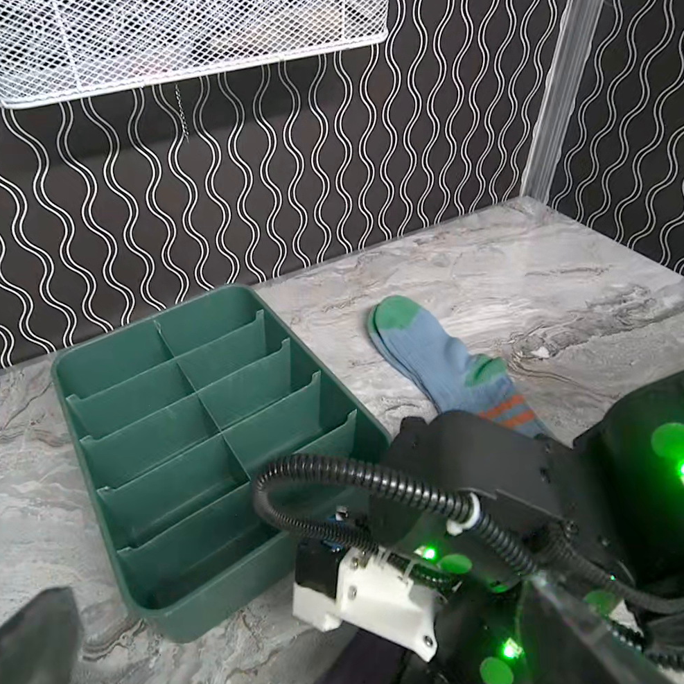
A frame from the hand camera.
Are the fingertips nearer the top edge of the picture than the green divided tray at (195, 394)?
no

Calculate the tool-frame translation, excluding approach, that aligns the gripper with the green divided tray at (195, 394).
left by 4.0 inches / down by 6.2 inches

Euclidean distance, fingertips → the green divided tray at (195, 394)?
15.3 inches

